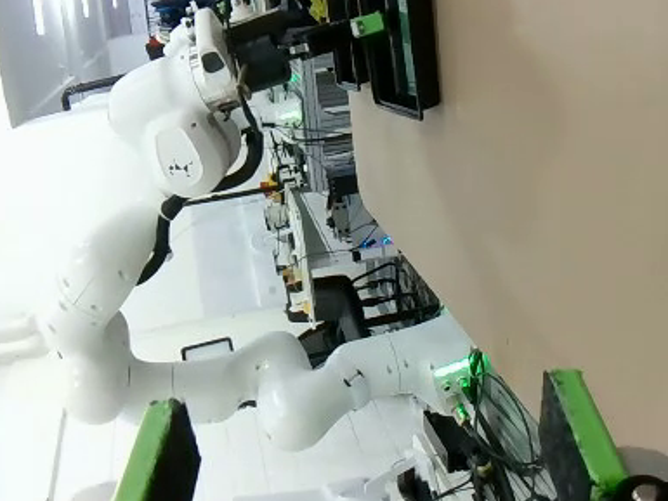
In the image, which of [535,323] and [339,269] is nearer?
[535,323]

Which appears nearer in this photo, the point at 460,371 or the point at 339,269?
the point at 460,371

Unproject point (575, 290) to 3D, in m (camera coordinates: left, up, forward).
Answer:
(-0.179, -0.030, 0.444)

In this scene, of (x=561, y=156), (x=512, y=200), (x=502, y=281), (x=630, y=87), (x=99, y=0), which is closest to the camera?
(x=630, y=87)

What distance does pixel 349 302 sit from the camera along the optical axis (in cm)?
333.7

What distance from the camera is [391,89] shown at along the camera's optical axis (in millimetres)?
758

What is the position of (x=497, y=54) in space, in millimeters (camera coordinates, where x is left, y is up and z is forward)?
(-133, 163, 491)

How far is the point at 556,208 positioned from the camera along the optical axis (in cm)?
45.0

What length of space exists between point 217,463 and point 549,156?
341.4 centimetres

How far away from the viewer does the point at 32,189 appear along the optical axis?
4021 millimetres

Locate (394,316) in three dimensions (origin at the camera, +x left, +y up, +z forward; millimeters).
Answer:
(-346, -380, 3594)

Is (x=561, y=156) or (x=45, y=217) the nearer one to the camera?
(x=561, y=156)

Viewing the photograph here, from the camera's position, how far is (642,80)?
1.042 feet

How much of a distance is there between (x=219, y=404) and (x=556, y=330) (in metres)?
0.728

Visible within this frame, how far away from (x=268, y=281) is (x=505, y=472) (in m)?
1.896

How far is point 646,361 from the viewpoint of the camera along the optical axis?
1.201 feet

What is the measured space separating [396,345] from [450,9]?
0.640m

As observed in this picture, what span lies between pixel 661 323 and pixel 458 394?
75.5 cm

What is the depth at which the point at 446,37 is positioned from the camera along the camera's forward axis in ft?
1.936

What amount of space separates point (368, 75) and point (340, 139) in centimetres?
193.2

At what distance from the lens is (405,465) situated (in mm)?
1495

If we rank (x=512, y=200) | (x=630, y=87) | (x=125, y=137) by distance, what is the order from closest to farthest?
(x=630, y=87), (x=512, y=200), (x=125, y=137)

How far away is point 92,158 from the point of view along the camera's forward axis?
407.7 centimetres
